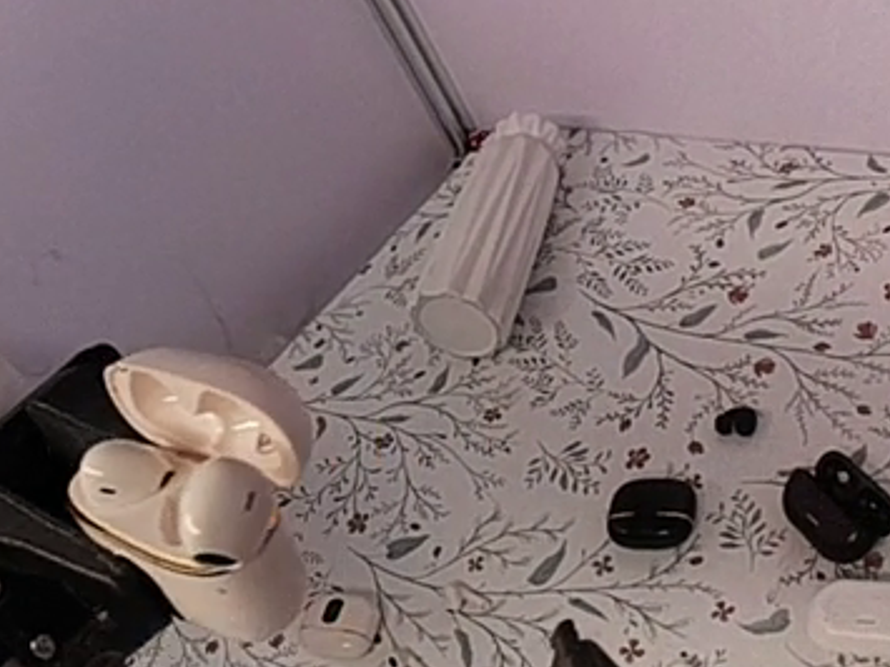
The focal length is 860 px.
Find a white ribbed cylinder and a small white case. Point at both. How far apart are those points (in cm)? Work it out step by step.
White ribbed cylinder: at (500, 231), depth ≈ 67.4 cm
Small white case: at (863, 618), depth ≈ 33.6 cm
Difference across the image ≈ 23.1 cm
Depth difference = 67.4 − 33.6 = 33.8 cm
Straight-line distance = √(difference across the image² + depth difference²) = √(23.1² + 33.8²) = 40.9 cm
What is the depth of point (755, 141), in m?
0.683
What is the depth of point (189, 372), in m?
0.158
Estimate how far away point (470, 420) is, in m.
0.624
